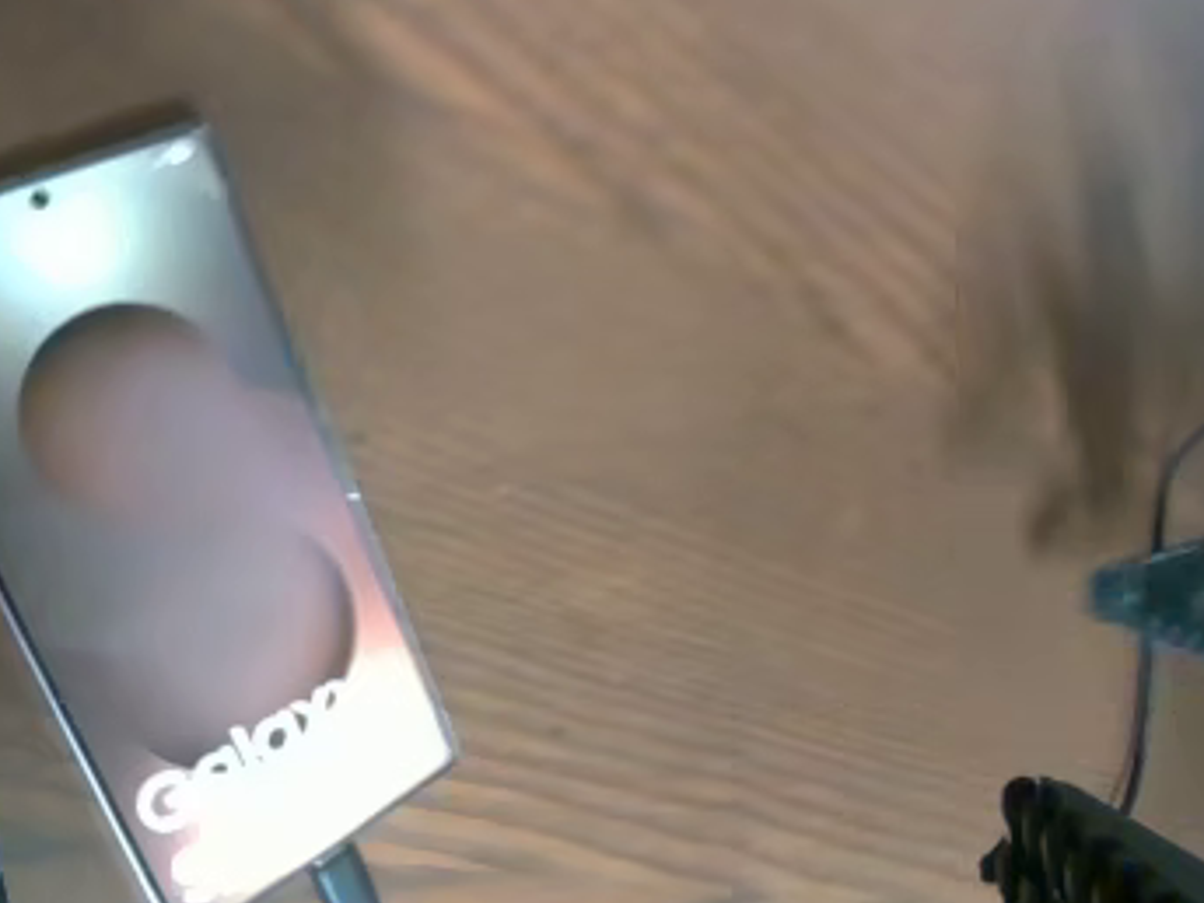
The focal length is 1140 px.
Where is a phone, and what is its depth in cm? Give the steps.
Pixel: (68, 313)
Edges: (11, 182), (339, 844)
Apparent size = sqrt((339 - 11)^2 + (844 - 182)^2) = 739 px
Real size: about 16.1 cm
Depth = focal length * real size / apparent size = 1140 * 16.1 / 739 = 24.8 cm
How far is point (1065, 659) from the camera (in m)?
0.47
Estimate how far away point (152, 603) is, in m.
0.24
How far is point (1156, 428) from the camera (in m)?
0.51
